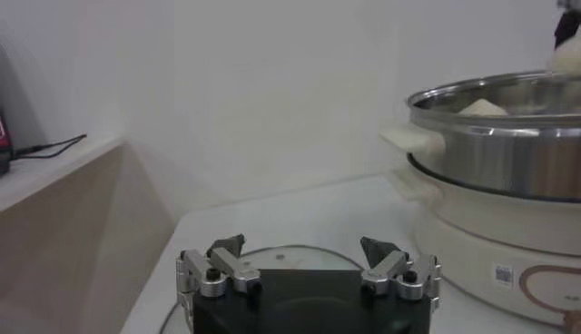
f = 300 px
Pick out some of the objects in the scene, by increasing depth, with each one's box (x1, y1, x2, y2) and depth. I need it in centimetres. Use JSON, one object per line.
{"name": "white electric steamer pot", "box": [381, 73, 581, 325], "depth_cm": 27.8}
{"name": "round glass lid", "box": [160, 245, 362, 334], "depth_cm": 47.5}
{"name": "black cable", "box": [12, 134, 87, 160], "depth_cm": 60.1}

